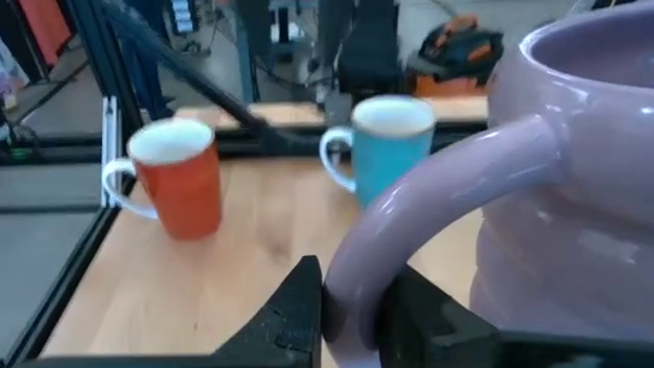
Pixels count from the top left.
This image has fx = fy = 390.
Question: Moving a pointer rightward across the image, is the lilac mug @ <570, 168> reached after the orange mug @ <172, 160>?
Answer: Yes

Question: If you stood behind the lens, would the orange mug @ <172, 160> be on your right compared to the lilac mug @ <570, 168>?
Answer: No

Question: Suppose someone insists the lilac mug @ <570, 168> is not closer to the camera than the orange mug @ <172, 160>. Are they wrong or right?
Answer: Wrong

